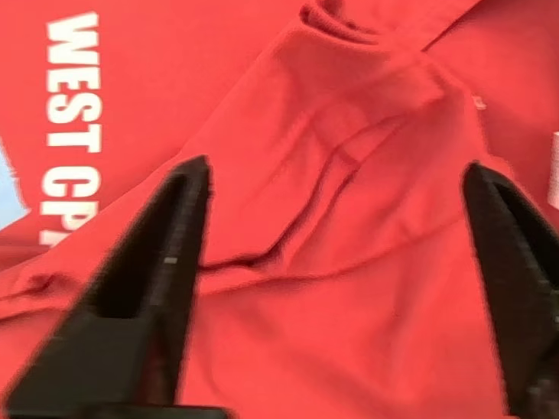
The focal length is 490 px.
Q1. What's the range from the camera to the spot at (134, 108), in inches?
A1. Approx. 8.2 inches

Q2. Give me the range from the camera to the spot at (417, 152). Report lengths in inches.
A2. Approx. 7.0 inches

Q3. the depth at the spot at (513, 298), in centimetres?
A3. Approx. 9.3 centimetres

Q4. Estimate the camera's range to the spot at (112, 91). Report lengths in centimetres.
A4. Approx. 21.1 centimetres

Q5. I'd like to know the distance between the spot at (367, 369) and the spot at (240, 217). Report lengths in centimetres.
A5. Approx. 7.4 centimetres

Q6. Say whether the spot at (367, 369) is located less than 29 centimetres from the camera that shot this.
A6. Yes

